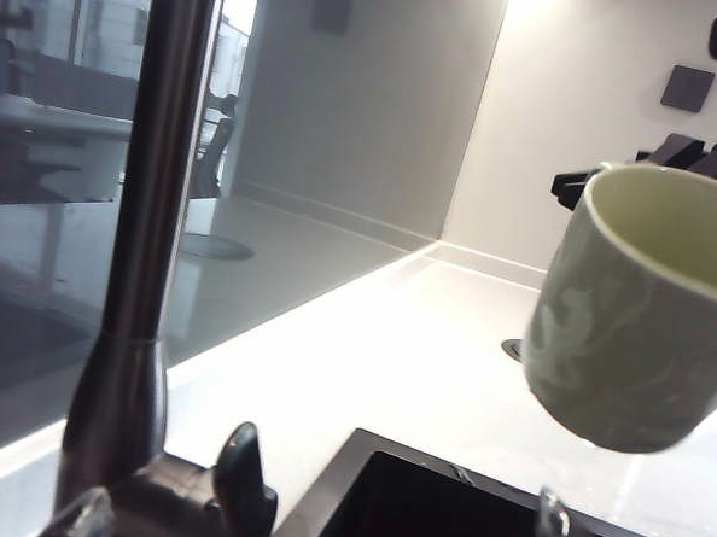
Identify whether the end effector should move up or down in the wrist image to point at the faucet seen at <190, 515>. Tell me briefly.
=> Down in the wrist-cam view.
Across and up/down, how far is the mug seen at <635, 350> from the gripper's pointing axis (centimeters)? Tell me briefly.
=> You'd move 11.1 cm right and 4.6 cm down.
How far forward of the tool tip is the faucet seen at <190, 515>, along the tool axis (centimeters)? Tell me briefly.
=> Around 8.3 cm forward.
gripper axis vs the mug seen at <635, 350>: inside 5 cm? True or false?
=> False.
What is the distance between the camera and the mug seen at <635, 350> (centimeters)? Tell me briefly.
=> The depth is 21.5 cm.
